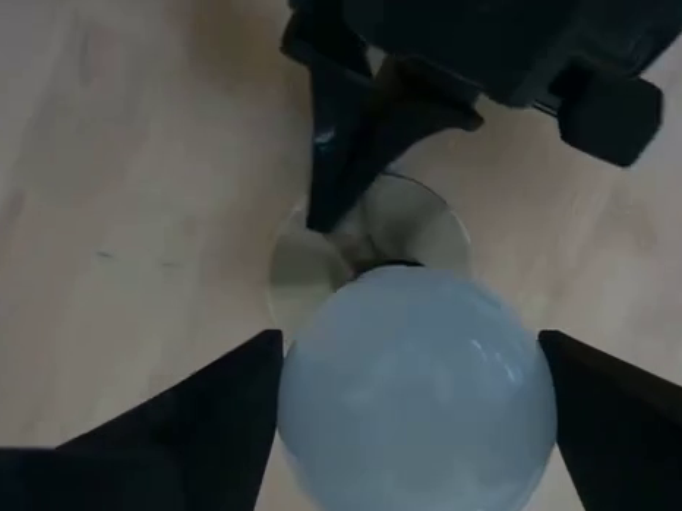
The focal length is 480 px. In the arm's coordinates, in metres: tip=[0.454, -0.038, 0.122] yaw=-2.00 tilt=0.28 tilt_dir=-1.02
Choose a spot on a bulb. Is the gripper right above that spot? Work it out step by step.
Bulb: at (411, 396)
Where the gripper would land: (407, 347)
Offset right in the image ≈ -0.004 m
Offset up in the image ≈ -0.004 m
Image right, in the arm's axes = (cos(yaw), sin(yaw)) = (cos(-2.00), sin(-2.00)) = (-0.416, -0.909)
Image up, in the arm's axes = (-sin(yaw), cos(yaw)) = (0.909, -0.416)
Move = offset right · image right + offset up · image up = -0.004 · (-0.416, -0.909) + (-0.004) · (0.909, -0.416) = (-0.002, 0.005) m
Target = tip + move = (0.454, -0.038) + (-0.002, 0.005) = (0.452, -0.033) m
Distance to move = √((-0.002)² + 0.005²) = 0.005 m
Lined up (within 0.02 m)? 0.005 < 0.02, so yes
